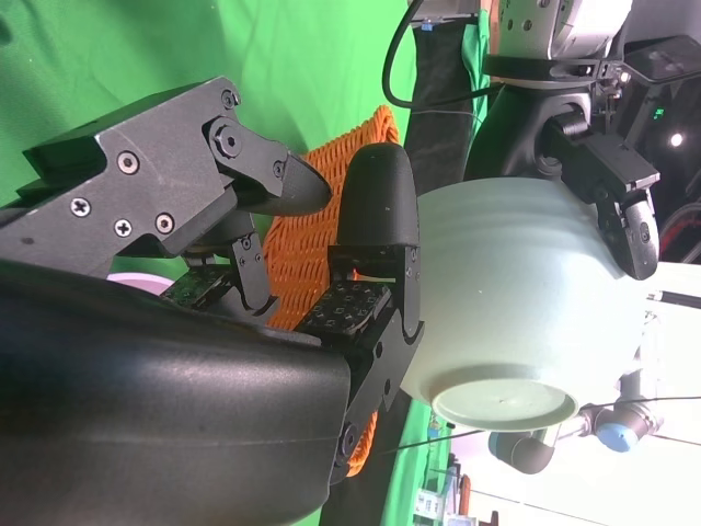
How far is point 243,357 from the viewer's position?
0.081 metres

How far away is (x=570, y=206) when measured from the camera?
0.808 ft

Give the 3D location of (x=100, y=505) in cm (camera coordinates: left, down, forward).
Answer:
(3.7, 3.5, 6.1)

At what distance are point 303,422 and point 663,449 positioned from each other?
207.0 centimetres

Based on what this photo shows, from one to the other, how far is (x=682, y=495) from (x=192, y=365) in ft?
7.022

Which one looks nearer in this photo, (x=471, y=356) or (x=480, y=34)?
(x=471, y=356)

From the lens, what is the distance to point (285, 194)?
146mm

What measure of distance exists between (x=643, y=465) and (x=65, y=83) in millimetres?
2097

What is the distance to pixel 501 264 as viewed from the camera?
22.8 centimetres

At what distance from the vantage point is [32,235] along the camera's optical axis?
0.247ft

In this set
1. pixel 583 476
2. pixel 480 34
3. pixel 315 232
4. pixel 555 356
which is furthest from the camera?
pixel 583 476

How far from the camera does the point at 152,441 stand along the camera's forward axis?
6.6cm

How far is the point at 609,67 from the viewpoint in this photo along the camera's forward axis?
0.239 meters

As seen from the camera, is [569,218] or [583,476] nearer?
[569,218]

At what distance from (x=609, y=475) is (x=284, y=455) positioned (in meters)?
2.023

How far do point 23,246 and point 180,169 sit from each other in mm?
38

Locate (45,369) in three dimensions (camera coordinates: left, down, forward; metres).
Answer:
(0.042, 0.015, 0.057)

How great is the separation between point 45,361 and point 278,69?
329mm

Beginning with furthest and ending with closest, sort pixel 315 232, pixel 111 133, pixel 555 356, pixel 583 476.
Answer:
pixel 583 476, pixel 315 232, pixel 555 356, pixel 111 133

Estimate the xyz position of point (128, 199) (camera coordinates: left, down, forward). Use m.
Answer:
(0.049, -0.013, 0.092)

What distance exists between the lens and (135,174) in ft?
0.303

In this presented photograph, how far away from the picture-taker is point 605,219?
0.790ft
